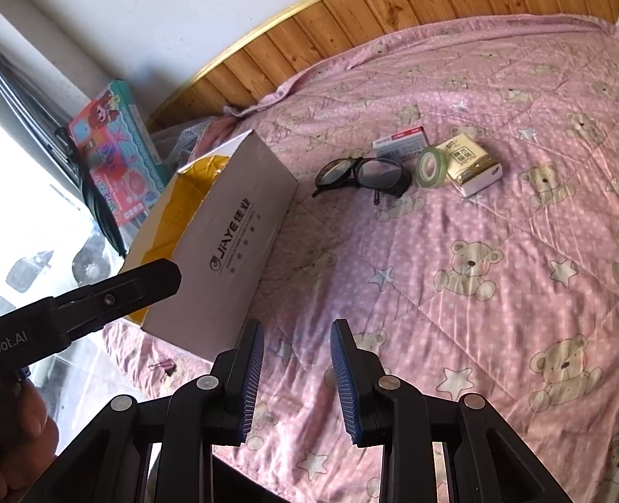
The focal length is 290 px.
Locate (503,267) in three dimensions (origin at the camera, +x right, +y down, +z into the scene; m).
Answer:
(0.169, 0.014, 0.210)

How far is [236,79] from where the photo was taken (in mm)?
752

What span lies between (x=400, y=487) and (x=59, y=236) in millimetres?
4973

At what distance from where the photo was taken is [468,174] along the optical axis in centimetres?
25.5

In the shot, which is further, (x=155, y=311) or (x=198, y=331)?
(x=198, y=331)

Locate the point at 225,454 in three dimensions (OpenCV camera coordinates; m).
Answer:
(-0.089, 0.223, 0.249)

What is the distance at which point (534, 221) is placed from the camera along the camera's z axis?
21.0cm

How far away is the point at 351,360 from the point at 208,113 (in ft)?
3.39

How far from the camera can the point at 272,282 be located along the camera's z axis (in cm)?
36.5

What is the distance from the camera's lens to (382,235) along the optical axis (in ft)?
1.01

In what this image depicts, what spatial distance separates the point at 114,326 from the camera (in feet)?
1.89

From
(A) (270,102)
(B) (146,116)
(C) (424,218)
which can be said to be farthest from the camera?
(B) (146,116)

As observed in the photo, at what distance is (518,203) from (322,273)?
0.23 m

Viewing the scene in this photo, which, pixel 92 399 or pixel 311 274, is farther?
pixel 92 399

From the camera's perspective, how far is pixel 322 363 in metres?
0.26

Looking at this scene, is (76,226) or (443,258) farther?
(76,226)

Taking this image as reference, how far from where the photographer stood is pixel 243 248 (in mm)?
357

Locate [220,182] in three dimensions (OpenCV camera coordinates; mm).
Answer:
(-108, -85, 335)

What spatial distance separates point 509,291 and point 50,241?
4.97 meters

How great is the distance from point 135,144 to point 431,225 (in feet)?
3.05

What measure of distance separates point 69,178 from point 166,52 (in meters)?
0.66

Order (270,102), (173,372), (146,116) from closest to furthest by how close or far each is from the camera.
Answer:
1. (173,372)
2. (270,102)
3. (146,116)

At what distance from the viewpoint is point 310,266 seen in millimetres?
341
